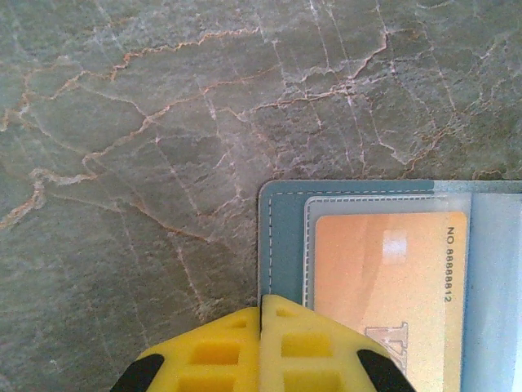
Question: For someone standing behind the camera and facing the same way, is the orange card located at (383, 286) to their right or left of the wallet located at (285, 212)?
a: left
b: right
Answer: b

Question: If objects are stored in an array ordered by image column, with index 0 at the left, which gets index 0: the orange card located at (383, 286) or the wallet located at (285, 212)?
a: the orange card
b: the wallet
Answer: b

